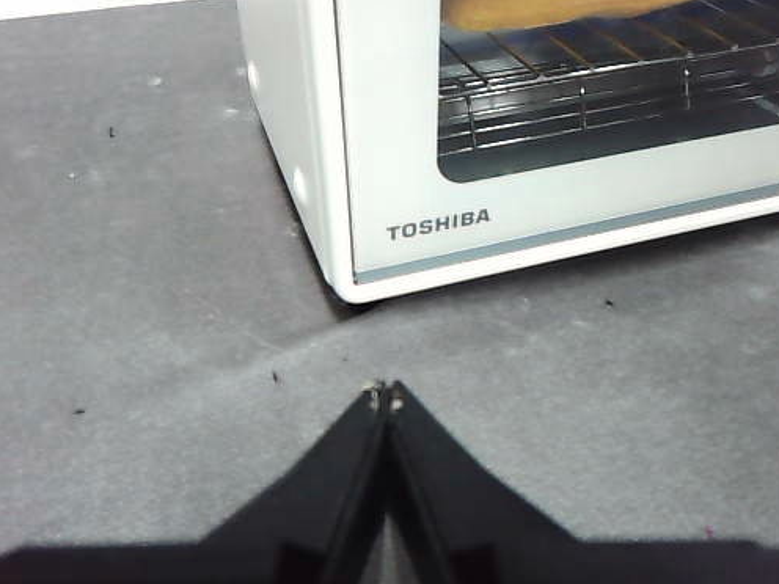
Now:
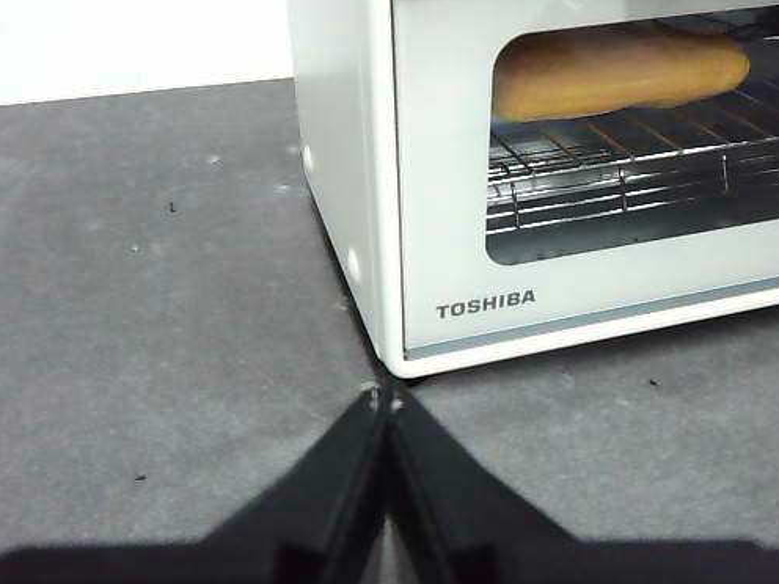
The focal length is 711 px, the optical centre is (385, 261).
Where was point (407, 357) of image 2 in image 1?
[357, 281]
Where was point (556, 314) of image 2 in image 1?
[512, 234]
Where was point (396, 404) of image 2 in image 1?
on the gripper
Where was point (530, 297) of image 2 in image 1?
[484, 216]
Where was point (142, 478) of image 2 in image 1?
[79, 411]
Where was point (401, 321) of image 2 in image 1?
[349, 243]
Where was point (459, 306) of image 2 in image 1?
[410, 227]
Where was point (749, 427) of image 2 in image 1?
[704, 345]
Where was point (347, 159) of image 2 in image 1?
[288, 69]
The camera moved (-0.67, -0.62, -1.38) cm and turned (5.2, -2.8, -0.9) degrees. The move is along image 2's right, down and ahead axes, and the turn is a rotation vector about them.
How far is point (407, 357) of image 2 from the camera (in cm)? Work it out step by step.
Same point in image 1: (357, 281)
Lens distortion: small
With the camera's turn undone = (357, 281) rotated by (-5.2, 2.8, 0.9) degrees = (391, 346)
Parallax in x = 391 - 407 = -16 px
Pixels from centre = 391 - 385 = 6 px
Depth = (focal length * move right - pixels from centre * move ahead) / parallax = (711 * (-0.67) - 6 * (-1.38)) / (-16) = (-476.37 - (-8.28)) / (-16) = -468.09 / (-16) = 29.3 cm
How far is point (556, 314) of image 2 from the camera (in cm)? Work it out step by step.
Same point in image 1: (512, 234)
Lens distortion: small
With the camera's turn undone = (512, 234) rotated by (-5.2, 2.8, 0.9) degrees = (548, 301)
Parallax in y = 301 - 314 = -13 px
Pixels from centre = 301 - 261 = 40 px
Depth = (focal length * move down - pixels from centre * move ahead) / parallax = (711 * (-0.62) - 40 * (-1.38)) / (-13) = (-440.82 - (-55.2)) / (-13) = -385.62 / (-13) = 29.7 cm
